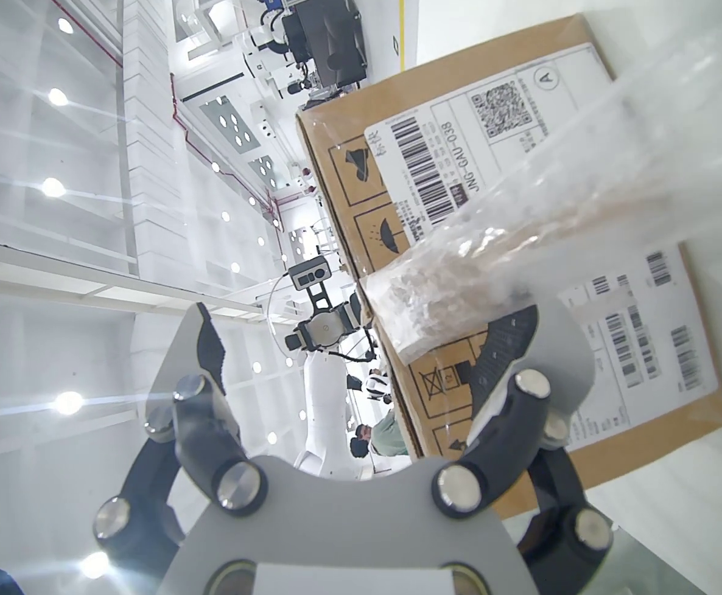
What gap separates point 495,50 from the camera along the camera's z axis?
14.5 centimetres

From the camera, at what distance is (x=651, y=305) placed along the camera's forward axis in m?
0.131

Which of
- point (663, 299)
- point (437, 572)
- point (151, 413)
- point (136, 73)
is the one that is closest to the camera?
point (437, 572)

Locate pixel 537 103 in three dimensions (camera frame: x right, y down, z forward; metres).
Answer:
(0.091, -0.101, 0.140)

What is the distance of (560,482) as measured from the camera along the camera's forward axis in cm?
6.8

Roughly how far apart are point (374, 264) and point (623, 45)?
6.61 inches

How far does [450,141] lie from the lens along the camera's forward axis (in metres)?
0.144

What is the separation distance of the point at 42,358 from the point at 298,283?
3.961 metres

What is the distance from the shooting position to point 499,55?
145 mm

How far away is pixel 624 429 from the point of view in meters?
0.132

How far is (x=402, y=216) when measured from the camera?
0.144 meters

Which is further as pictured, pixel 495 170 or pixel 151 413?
pixel 495 170

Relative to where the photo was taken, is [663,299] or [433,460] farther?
[663,299]

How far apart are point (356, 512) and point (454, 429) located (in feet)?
0.323

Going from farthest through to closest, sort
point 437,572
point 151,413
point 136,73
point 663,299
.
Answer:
point 136,73
point 663,299
point 151,413
point 437,572

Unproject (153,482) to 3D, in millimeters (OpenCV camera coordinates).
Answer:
(-51, 46, 69)

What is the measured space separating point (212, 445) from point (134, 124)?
560.2 cm

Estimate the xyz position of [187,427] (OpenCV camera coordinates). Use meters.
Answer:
(-0.042, 0.031, 0.069)

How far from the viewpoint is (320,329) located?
456 millimetres

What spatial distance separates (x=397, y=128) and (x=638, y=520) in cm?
39.0

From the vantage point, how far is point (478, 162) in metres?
0.142

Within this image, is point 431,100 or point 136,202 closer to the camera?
point 431,100

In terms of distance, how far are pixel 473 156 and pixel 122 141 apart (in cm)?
556.5
